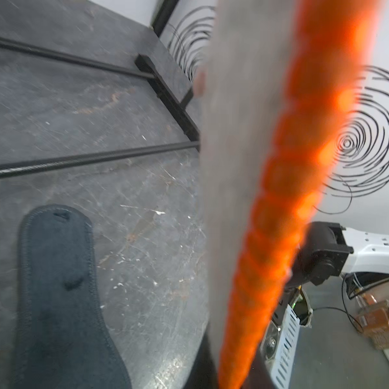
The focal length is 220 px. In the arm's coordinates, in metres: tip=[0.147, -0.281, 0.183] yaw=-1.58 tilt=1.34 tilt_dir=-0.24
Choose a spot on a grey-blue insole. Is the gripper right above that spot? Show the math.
Grey-blue insole: pixel (59, 286)
Where the gripper would land: (84, 372)
Error right in the image ≈ -0.048 m
Error up in the image ≈ 0.059 m
Image right, in the arm's axes = (cos(yaw), sin(yaw)) = (cos(-1.58), sin(-1.58)) = (-0.009, -1.000)
Image up, in the arm's axes = (-sin(yaw), cos(yaw)) = (1.000, -0.009)
Move = error right * image right + error up * image up = -0.048 * (-0.009, -1.000) + 0.059 * (1.000, -0.009) = (0.059, 0.047) m
Target = tip + move = (0.147, -0.281) + (0.059, 0.047) = (0.206, -0.234) m
Distance to move = sqrt(0.059^2 + 0.047^2) = 0.075 m
Lined up (within 0.02 m)? 0.075 >= 0.02, so no
